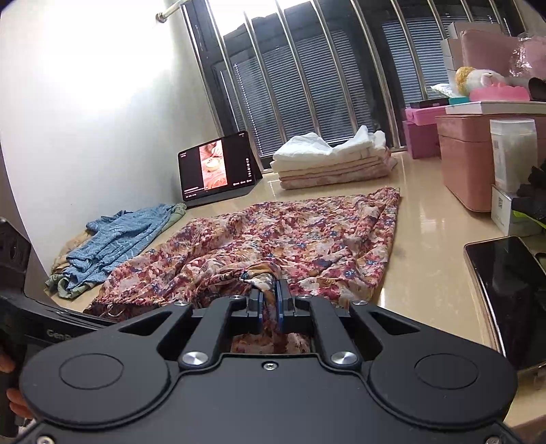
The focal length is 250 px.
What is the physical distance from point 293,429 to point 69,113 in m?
0.865

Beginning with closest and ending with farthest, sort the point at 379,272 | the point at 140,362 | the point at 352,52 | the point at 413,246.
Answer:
the point at 140,362 < the point at 379,272 < the point at 413,246 < the point at 352,52

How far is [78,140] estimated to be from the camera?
22.56 inches

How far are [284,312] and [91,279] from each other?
1.553 feet

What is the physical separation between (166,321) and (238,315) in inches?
1.10

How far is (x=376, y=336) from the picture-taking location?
0.062 metres

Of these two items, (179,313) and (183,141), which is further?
(183,141)

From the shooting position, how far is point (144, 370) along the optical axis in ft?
0.149

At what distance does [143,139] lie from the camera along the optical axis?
0.797 meters

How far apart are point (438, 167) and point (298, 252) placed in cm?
41.6

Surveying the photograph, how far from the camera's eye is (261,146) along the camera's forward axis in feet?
3.227

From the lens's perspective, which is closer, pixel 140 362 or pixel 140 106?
pixel 140 362

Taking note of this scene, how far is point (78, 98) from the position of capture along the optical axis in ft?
1.814

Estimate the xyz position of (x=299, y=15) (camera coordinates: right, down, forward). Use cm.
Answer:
(10.6, -72.1, 66.8)

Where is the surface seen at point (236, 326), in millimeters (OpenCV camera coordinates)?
(-12, 40, 90)

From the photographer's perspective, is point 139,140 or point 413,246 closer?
point 413,246

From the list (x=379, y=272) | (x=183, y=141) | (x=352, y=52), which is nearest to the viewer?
(x=379, y=272)

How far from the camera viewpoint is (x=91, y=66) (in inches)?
22.54

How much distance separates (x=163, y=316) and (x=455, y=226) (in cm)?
32.7

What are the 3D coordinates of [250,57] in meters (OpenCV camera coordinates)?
(-0.070, -0.623, 0.820)

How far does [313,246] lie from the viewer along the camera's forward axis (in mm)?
329

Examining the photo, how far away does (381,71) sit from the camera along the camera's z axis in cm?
65.4

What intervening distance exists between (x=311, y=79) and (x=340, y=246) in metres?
0.717
